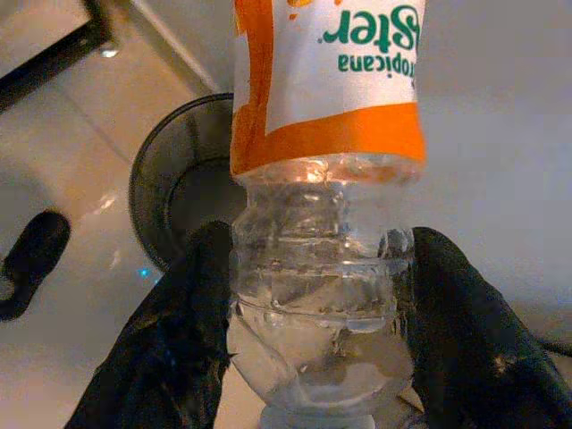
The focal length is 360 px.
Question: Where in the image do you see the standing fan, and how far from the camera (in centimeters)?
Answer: No standing fan in this image

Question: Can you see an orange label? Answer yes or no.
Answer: Yes

